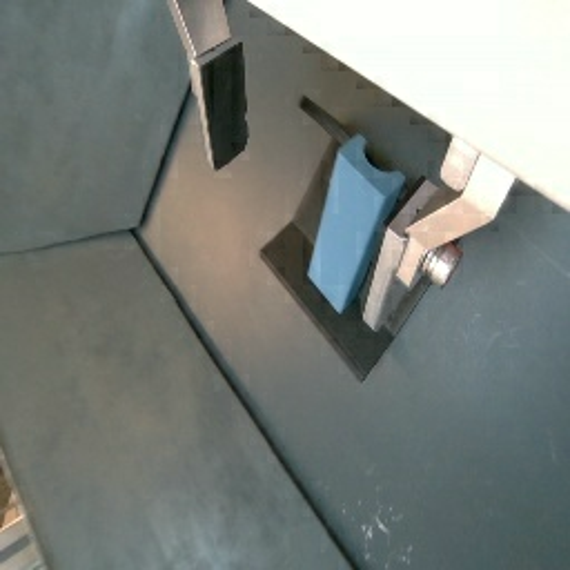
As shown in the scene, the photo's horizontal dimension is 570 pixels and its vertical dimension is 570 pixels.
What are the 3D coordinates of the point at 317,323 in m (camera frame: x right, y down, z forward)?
(0.032, 0.024, 0.282)

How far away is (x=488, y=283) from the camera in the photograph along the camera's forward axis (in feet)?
0.820

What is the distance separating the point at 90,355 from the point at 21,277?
130mm

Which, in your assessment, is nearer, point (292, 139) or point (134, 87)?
point (292, 139)

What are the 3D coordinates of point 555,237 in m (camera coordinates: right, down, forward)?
(0.184, -0.024, 0.228)

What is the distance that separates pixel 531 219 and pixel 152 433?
0.355 metres

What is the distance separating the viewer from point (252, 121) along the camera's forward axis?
0.344 meters

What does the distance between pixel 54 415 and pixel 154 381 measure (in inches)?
4.14

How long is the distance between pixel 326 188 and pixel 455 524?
23.0 cm

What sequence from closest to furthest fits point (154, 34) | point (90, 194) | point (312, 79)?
point (312, 79), point (154, 34), point (90, 194)

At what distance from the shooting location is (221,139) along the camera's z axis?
0.481 feet

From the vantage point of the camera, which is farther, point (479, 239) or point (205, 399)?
point (205, 399)

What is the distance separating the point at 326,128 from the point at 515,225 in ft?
0.463

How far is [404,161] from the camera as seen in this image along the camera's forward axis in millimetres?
274

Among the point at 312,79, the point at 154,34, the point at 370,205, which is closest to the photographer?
the point at 370,205

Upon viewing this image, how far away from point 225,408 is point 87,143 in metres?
0.271

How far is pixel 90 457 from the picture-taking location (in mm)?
345

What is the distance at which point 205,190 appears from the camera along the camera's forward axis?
1.251 ft

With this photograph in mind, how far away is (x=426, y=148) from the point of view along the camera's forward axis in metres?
0.265

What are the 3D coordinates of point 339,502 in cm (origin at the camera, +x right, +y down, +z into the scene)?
(5.7, 15.3, 32.4)

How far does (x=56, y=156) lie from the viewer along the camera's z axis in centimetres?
39.2

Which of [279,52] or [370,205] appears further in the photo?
[279,52]

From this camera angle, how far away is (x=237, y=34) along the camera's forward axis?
0.346 m
